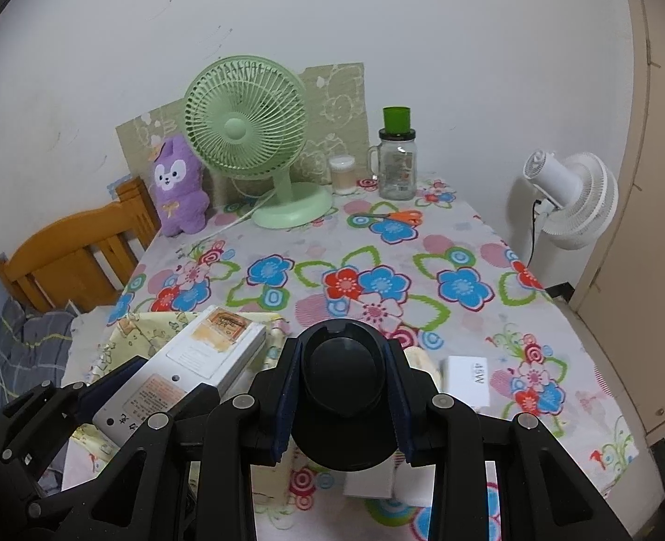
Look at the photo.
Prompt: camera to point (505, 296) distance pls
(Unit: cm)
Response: The camera is 33.5 centimeters from point (505, 296).

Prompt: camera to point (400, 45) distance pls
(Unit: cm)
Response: The camera is 46.8 centimeters from point (400, 45).

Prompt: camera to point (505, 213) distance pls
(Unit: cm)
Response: The camera is 77.4 centimeters from point (505, 213).

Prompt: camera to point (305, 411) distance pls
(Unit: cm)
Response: The camera is 10.7 centimeters from point (305, 411).

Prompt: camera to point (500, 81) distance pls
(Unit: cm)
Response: The camera is 51.5 centimeters from point (500, 81).

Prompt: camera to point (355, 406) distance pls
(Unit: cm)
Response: The camera is 10.2 centimeters from point (355, 406).

